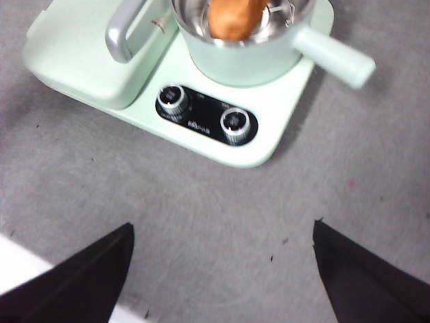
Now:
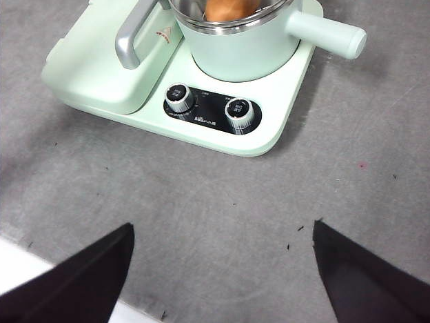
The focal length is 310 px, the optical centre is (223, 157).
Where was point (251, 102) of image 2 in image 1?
[248, 114]
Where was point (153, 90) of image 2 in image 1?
[145, 84]
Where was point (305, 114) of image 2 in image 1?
[301, 123]
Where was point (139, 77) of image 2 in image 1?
[131, 72]
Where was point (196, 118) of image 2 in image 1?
[189, 122]
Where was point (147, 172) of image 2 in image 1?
[134, 168]
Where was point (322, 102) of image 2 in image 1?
[319, 111]
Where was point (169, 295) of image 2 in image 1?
[153, 296]
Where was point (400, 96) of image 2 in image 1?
[398, 114]
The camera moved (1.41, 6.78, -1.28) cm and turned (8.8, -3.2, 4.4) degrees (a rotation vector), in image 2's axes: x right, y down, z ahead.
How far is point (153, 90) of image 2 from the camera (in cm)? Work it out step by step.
Same point in image 1: (145, 84)
Lens distortion: small
Without the rotation = (145, 84) rotated by (-8.8, 3.2, -4.4) degrees = (161, 139)
Disparity in y = 139 - 90 = 49 px
Pixels from centre = 139 - 157 = -18 px
Depth = (focal length * move down - pixels from centre * move ahead) / disparity = (310 * 6.78 - (-18) * (-1.28)) / 49 = (2101.8 - 23.04) / 49 = 2078.76 / 49 = 42.4 cm
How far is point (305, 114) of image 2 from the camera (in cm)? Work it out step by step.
Same point in image 1: (301, 123)
Lens distortion: small
Without the rotation = (301, 123) rotated by (-8.8, 3.2, -4.4) degrees = (318, 164)
Disparity in y = 164 - 114 = 50 px
Pixels from centre = 164 - 157 = 7 px
Depth = (focal length * move down - pixels from centre * move ahead) / disparity = (310 * 6.78 - 7 * (-1.28)) / 50 = (2101.8 - (-8.96)) / 50 = 2110.76 / 50 = 42.2 cm
